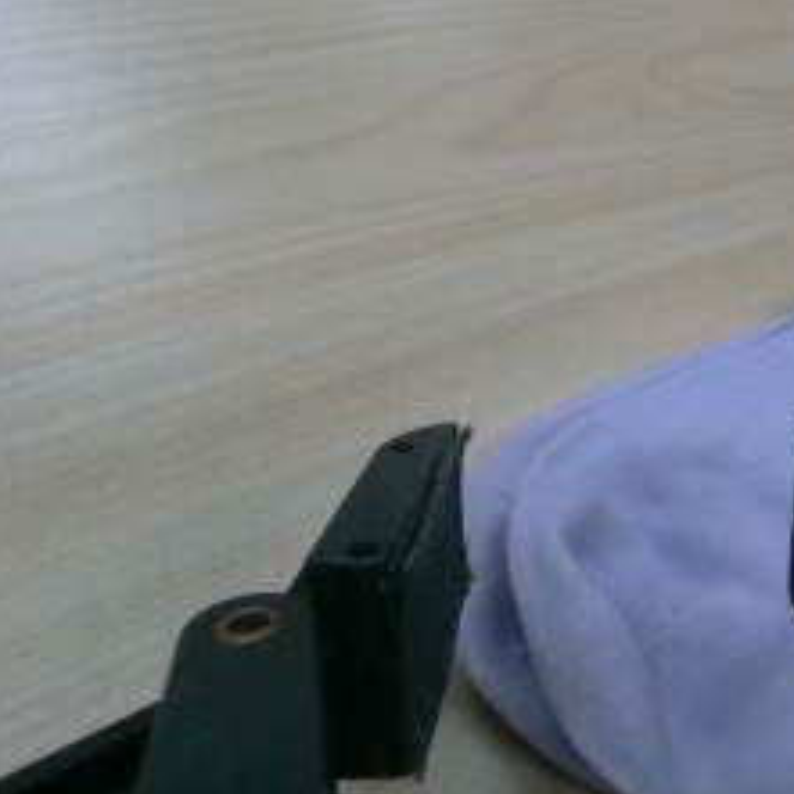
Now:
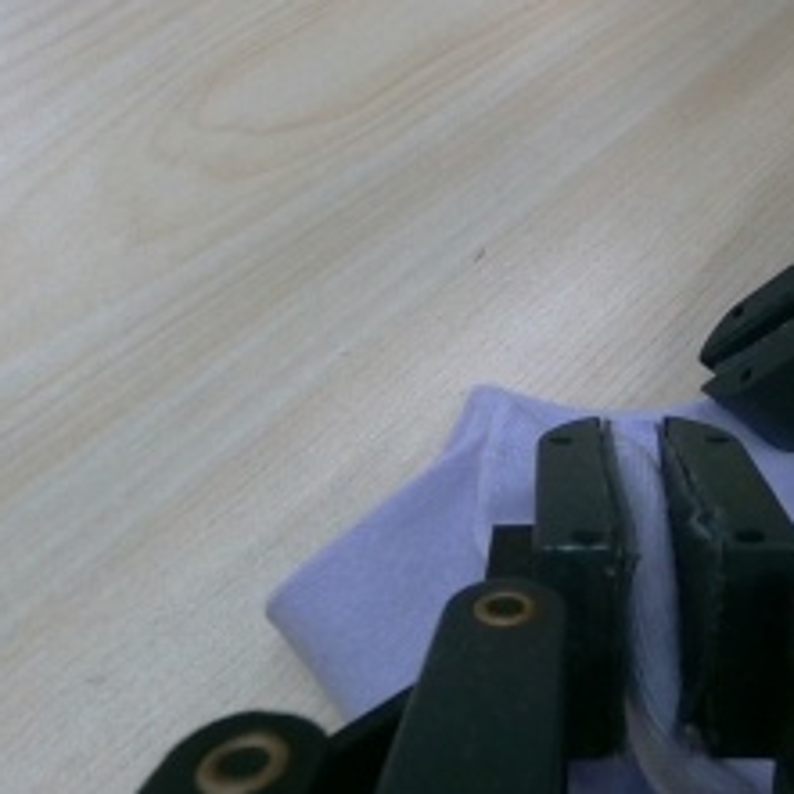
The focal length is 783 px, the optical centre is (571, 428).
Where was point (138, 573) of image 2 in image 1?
[645, 300]
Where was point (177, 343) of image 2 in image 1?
[671, 180]
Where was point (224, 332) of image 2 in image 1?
[704, 185]
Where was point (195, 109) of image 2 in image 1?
[679, 63]
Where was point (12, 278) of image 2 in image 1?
[554, 108]
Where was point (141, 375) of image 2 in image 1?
[646, 189]
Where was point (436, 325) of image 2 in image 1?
out of view
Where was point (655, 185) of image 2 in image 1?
out of view
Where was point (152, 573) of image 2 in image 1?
[656, 304]
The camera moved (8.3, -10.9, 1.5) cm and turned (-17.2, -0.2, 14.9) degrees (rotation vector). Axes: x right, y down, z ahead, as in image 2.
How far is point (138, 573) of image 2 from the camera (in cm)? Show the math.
In image 1: (645, 300)
Lens distortion: small
Without the rotation = (645, 300) rotated by (17.2, 0.2, -14.9) degrees = (584, 23)
Disparity in y = 23 − 573 = -550 px
Pixels from centre = 23 − 428 = -405 px
Depth = (focal length × move down − pixels from centre × move ahead) / disparity = (783 × (-10.9) − (-405) × 1.5) / (-550) = (-8534.7 − (-607.5)) / (-550) = -7927.2 / (-550) = 14.4 cm
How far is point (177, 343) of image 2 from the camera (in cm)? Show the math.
In image 1: (671, 180)
Lens distortion: small
Without the rotation = (671, 180) rotated by (17.2, 0.2, -14.9) degrees = (578, -135)
Disparity in y = -135 − 343 = -478 px
Pixels from centre = -135 − 428 = -563 px
Depth = (focal length × move down − pixels from centre × move ahead) / disparity = (783 × (-10.9) − (-563) × 1.5) / (-478) = (-8534.7 − (-844.5)) / (-478) = -7690.2 / (-478) = 16.1 cm
